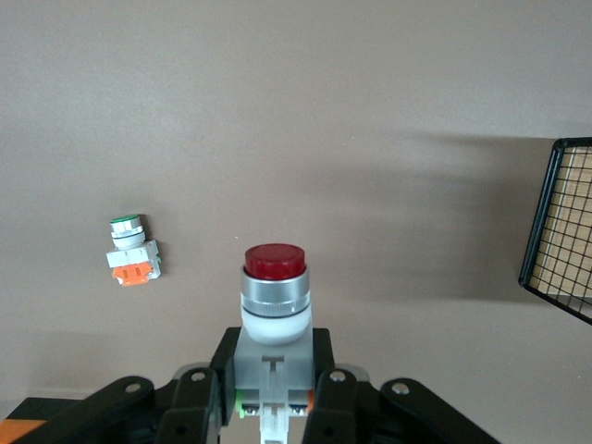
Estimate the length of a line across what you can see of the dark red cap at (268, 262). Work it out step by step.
Actual span ≈ 2.2 cm
Edges: (245, 262), (304, 262)
Apparent span = 304 - 245 = 59 px
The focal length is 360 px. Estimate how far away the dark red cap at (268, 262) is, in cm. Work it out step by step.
Distance from the camera = focal length × actual span / apparent span = 360 × 2.2 / 59 = 13.4 cm
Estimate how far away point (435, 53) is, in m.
0.331
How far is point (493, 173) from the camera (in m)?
0.360
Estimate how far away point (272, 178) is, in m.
0.348
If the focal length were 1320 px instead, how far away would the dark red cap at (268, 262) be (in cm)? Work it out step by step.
Distance from the camera = focal length × actual span / apparent span = 1320 × 2.2 / 59 = 49.2 cm
